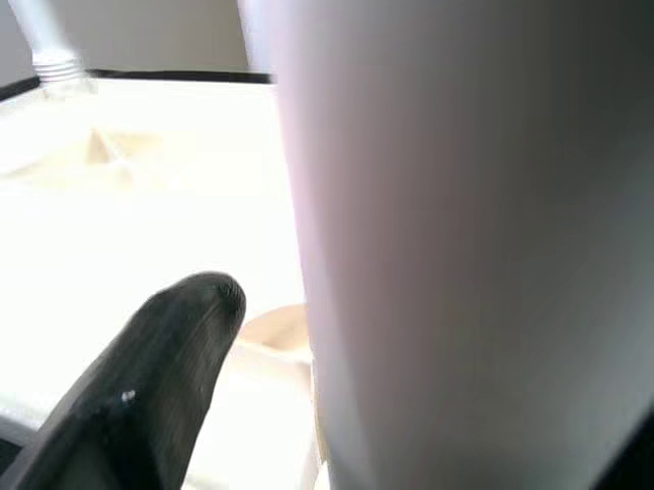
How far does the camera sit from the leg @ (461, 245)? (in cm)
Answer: 5.1 centimetres
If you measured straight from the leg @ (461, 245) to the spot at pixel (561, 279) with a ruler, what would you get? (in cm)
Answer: 1.4 centimetres
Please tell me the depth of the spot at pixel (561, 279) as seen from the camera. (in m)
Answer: 0.053 metres
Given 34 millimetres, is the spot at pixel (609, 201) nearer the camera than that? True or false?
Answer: false
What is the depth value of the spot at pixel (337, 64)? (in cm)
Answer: 5.0 centimetres
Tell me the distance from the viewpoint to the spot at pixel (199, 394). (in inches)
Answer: 2.7 inches
